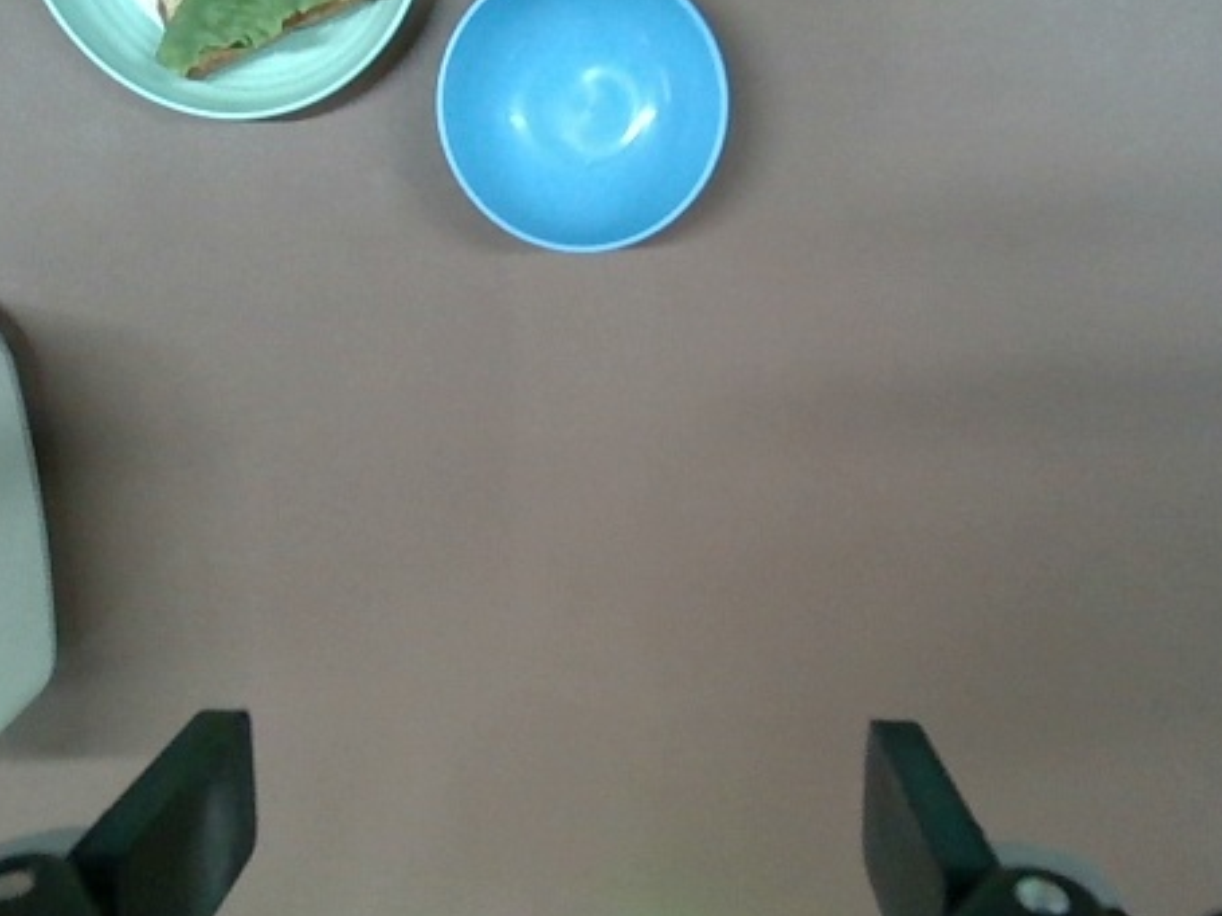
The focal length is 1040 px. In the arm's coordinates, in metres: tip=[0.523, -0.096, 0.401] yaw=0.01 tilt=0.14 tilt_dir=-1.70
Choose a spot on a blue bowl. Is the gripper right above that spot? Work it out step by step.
Blue bowl: at (584, 95)
Where the gripper would land: (620, 323)
Error right in the image ≈ -0.015 m
Error up in the image ≈ 0.119 m
Image right, in the arm's axes = (cos(yaw), sin(yaw)) = (cos(0.01), sin(0.01)) = (1.000, 0.010)
Image up, in the arm's axes = (-sin(yaw), cos(yaw)) = (-0.010, 1.000)
Move = error right · image right + error up · image up = -0.015 · (1.000, 0.010) + 0.119 · (-0.010, 1.000) = (-0.016, 0.119) m
Goal = tip + move = (0.523, -0.096) + (-0.016, 0.119) = (0.507, 0.023) m
Length of the move = √((-0.016)² + 0.119²) = 0.120 m
Lined up (within 0.02 m)? 0.120 ≥ 0.02, so no
